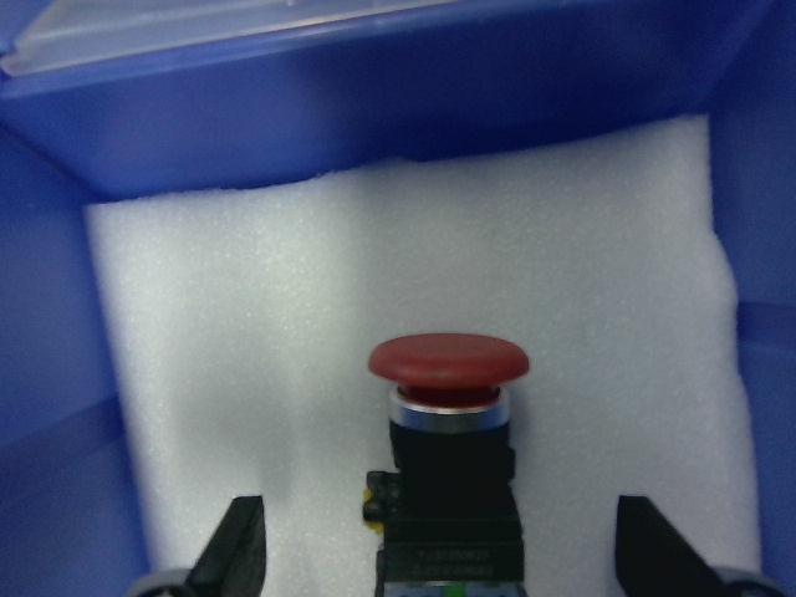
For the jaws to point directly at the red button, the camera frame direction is up.
